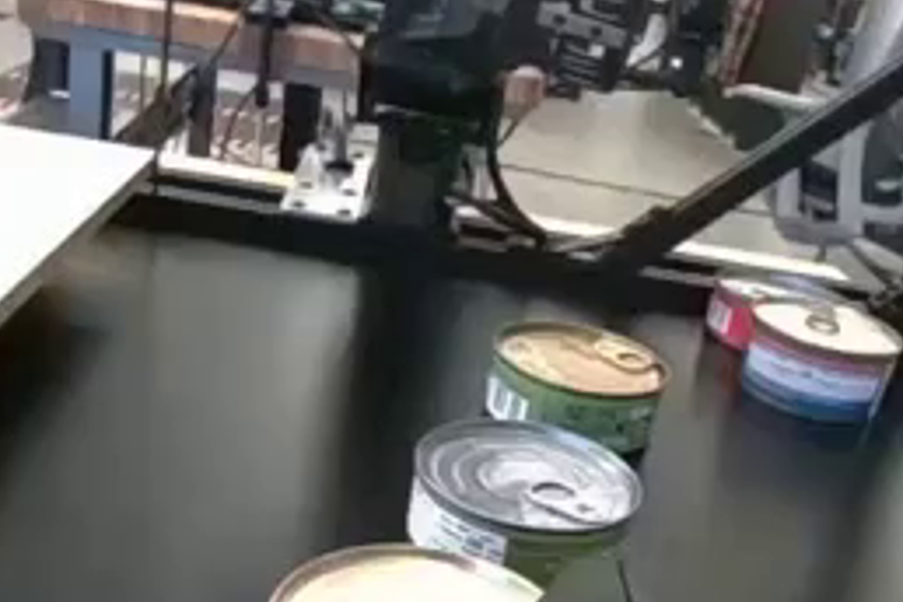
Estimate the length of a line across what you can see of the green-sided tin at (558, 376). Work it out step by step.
Real size ≈ 7.8 cm
Edge pixels: (496, 359), (654, 403)
Apparent size = √((654 − 496)² + (403 − 359)²) = 164 px
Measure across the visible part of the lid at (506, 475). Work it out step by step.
Real size ≈ 8.3 cm
Edge pixels: (416, 469), (640, 484)
Apparent size = √((640 − 416)² + (484 − 469)²) = 225 px
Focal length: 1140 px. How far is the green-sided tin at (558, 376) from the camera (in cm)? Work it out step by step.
Distance from the camera = focal length × real size / apparent size = 1140 × 7.8 / 164 = 54.2 cm
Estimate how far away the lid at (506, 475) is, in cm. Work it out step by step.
Distance from the camera = focal length × real size / apparent size = 1140 × 8.3 / 225 = 42.1 cm
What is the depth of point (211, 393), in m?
0.51
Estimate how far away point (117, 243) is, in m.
0.67
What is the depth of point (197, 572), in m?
0.39
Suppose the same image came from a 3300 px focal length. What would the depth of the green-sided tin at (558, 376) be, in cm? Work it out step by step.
Distance from the camera = focal length × real size / apparent size = 3300 × 7.8 / 164 = 157.0 cm
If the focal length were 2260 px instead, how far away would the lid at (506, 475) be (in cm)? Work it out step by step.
Distance from the camera = focal length × real size / apparent size = 2260 × 8.3 / 225 = 83.4 cm
